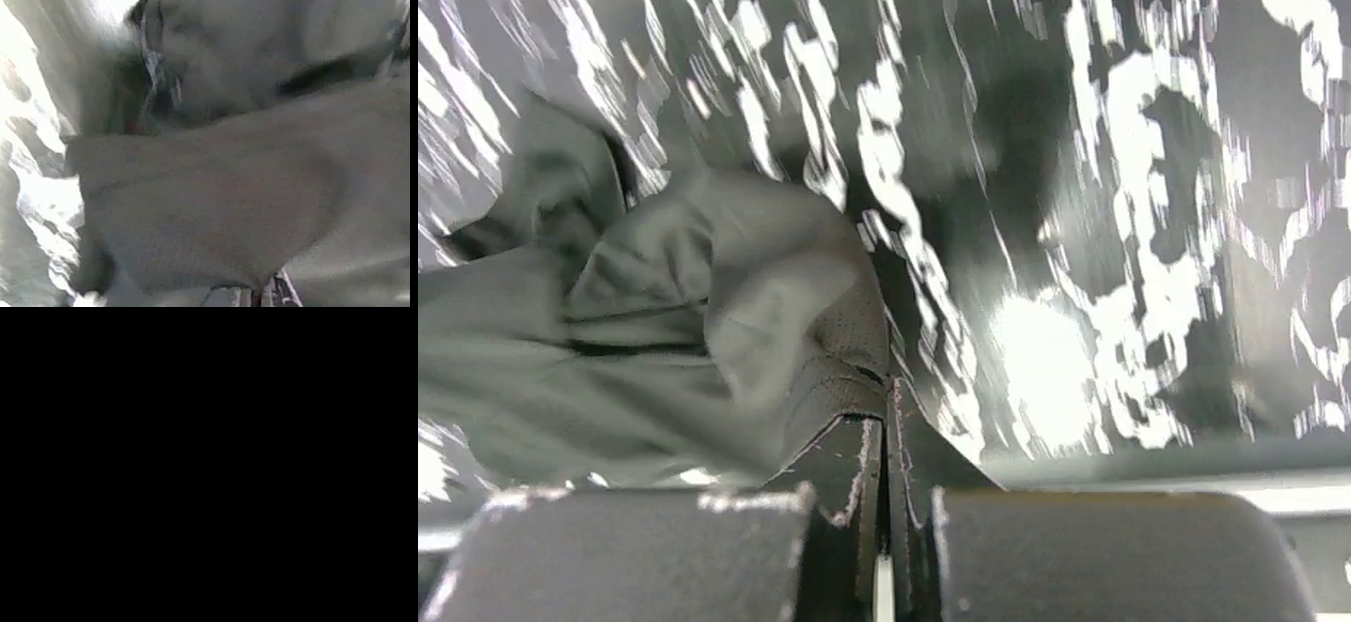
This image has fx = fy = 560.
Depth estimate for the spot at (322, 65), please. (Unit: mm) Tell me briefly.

Estimated at 241mm.

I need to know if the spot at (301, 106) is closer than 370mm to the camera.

Yep.

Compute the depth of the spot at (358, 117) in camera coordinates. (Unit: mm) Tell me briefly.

Looks like 245mm.

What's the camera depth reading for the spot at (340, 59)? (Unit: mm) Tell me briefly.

It's 242mm away.

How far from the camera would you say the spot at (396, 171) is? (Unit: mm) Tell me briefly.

That's 253mm.

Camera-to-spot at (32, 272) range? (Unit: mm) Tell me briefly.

I'd estimate 258mm.

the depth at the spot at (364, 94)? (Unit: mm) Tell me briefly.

Maybe 244mm.

